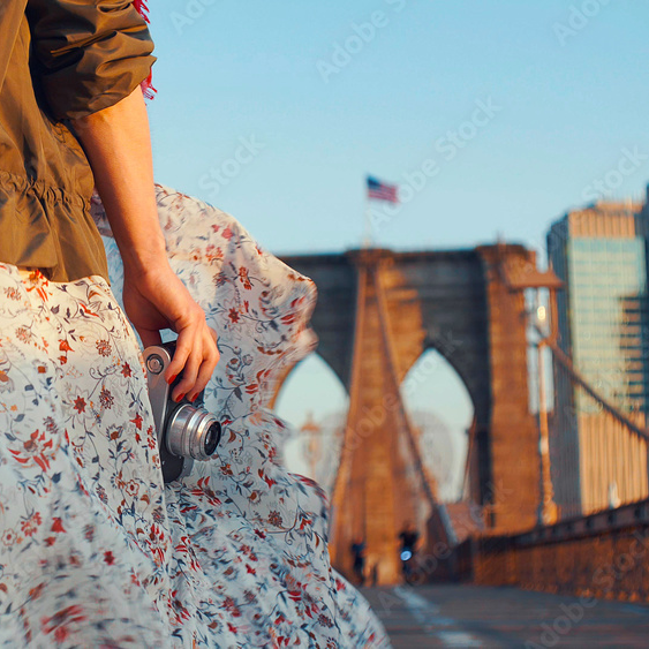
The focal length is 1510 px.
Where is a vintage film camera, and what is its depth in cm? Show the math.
Location: (178, 419)
Edges: (155, 345), (193, 467)
Apparent size = √((193 − 155)² + (467 − 345)²) = 128 px
Actual size ≈ 13.0 cm
Distance from the camera = focal length × actual size / apparent size = 1510 × 13.0 / 128 = 153.4 cm
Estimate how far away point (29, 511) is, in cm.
127.1
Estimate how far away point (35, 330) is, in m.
1.348
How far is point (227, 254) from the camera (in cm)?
173.4
